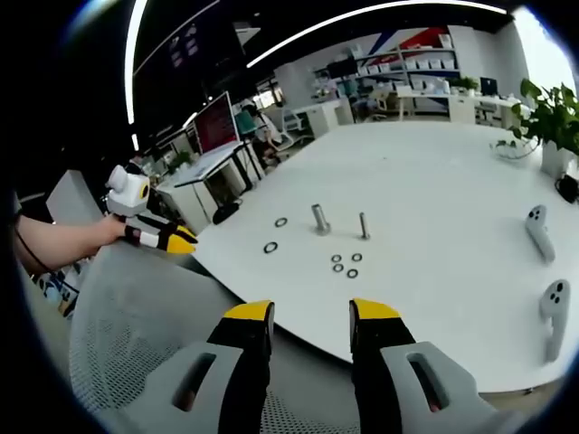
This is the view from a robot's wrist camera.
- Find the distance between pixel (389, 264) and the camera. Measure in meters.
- The camera is 0.288 m from pixel (389, 264).
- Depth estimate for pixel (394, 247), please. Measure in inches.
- Pixel (394, 247) sits about 12.2 in away.
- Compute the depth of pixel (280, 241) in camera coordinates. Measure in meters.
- I'd estimate 0.431 m.
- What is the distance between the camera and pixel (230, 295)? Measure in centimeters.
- I'd say 36.1 cm.
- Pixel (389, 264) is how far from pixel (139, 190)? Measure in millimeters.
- ~430 mm
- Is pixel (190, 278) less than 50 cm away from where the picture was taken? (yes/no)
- yes
